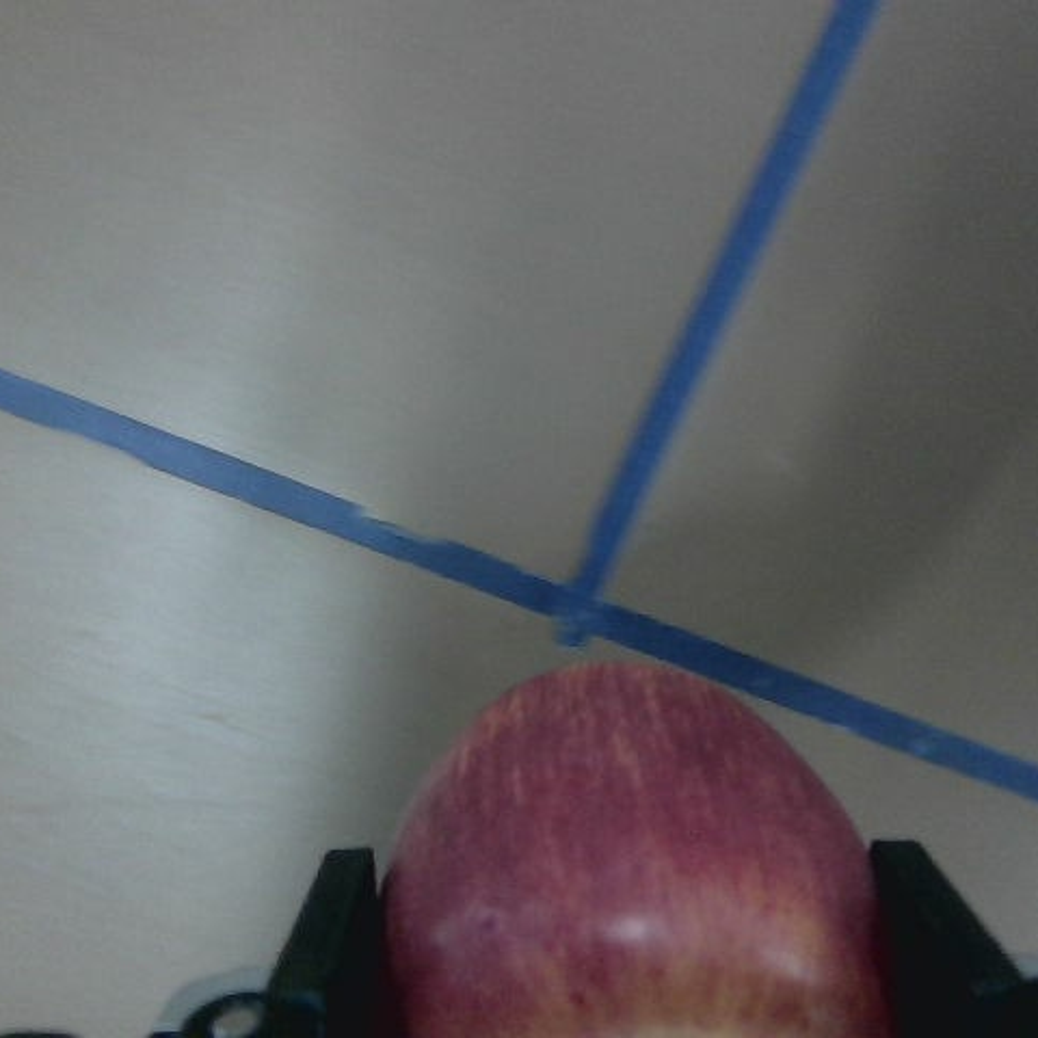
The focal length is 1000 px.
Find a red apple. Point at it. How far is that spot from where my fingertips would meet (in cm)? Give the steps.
Where the fingertips would meet: at (617, 882), depth ≈ 16.0 cm
Red apple: at (623, 863), depth ≈ 12.2 cm
Forward = object depth - fingertip depth = 12.2 - 16.0 = -3.8 cm
Right of the fingertips ≈ -0.2 cm
Down from the fingertips ≈ -1.6 cm
Total distance = sqrt(forward^2 + right^2 + down^2) = sqrt((-3.8)^2 + (-0.2)^2 + (-1.6)^2) = 4.1 cm
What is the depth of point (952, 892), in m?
0.131
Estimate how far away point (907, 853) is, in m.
0.143
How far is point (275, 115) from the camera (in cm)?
24.0
